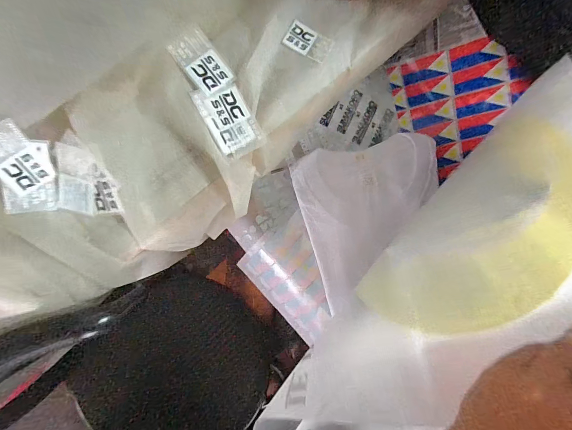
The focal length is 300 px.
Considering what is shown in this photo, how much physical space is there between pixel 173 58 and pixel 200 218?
0.170m

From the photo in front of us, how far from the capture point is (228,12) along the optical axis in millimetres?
312

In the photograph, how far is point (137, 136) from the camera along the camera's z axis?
30.6 cm

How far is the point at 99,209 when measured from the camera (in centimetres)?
30.9

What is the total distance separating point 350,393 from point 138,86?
37.8 cm

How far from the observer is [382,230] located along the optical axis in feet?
1.434

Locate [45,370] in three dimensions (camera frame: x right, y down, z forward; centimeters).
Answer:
(-42.9, 27.7, 53.3)

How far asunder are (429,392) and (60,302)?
0.360m

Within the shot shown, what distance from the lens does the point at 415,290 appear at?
1.008 feet

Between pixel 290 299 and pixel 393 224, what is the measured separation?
0.208 m

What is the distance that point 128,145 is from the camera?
0.302 meters

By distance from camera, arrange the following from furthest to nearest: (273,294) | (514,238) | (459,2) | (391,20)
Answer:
(273,294), (459,2), (391,20), (514,238)

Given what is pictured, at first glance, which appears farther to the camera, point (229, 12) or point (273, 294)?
point (273, 294)

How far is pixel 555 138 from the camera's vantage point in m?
0.251

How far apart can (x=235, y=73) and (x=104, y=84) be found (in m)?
0.126

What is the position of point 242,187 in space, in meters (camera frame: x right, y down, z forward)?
(-0.048, -0.030, 0.331)

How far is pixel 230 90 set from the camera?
31.8cm

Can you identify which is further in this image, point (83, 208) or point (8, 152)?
point (83, 208)

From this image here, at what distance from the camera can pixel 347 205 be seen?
1.431 ft

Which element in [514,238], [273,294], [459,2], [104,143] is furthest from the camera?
[273,294]

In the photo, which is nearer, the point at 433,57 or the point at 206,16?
the point at 206,16

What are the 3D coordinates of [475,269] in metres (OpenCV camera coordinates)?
(0.175, 0.051, 0.277)

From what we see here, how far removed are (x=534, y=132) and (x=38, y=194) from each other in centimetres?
47.4
